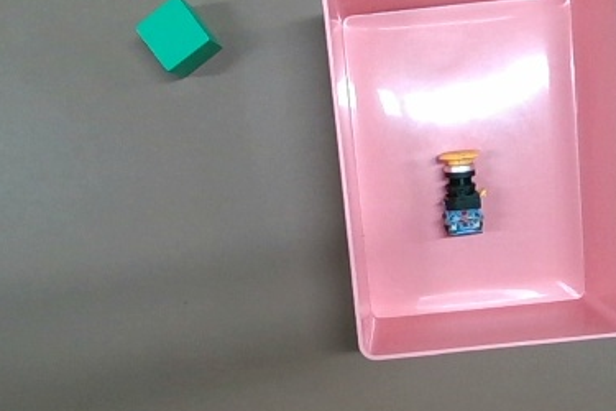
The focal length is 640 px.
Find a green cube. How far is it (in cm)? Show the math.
Location: (173, 30)
Endpoints: (155, 54), (200, 20)
Size in pixels = sqrt((200 - 155)^2 + (54 - 20)^2) = 56 px
Real size: about 5.0 cm
Depth = focal length * real size / size in pixels = 640 * 5.0 / 56 = 57.1 cm
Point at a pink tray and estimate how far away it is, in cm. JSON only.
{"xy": [493, 58], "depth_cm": 60.8}
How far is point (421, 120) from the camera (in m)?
0.62
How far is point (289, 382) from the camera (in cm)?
67.0
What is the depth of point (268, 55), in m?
0.61
